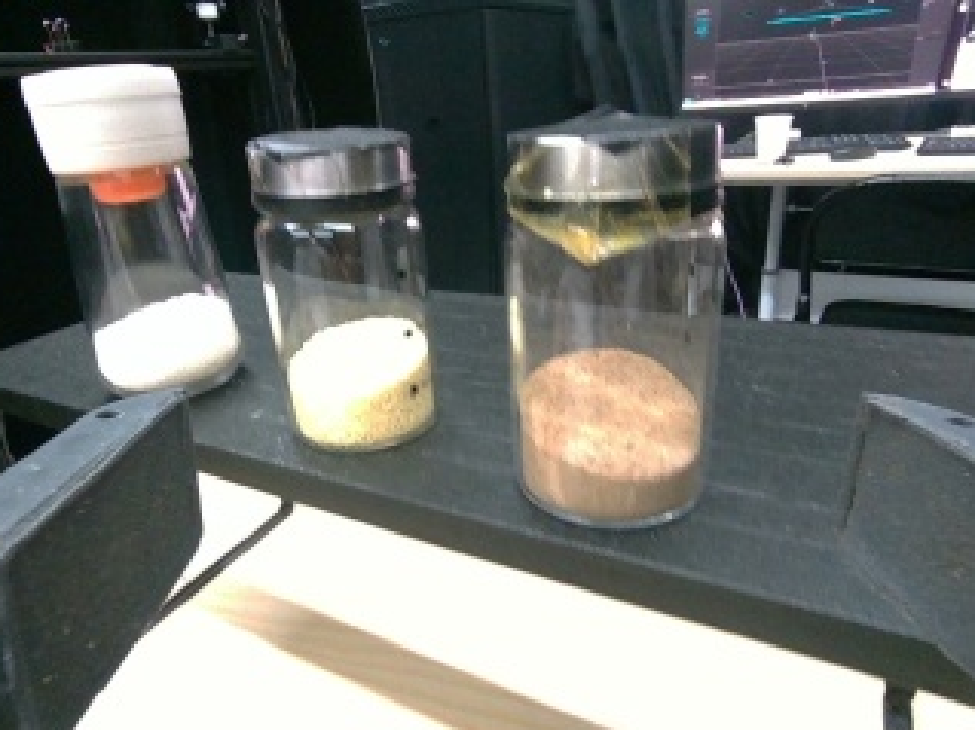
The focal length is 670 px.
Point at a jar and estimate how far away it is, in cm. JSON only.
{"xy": [615, 239], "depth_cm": 15.3}
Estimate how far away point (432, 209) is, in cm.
178.4
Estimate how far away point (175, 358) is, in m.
0.285
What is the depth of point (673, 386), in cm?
17.2
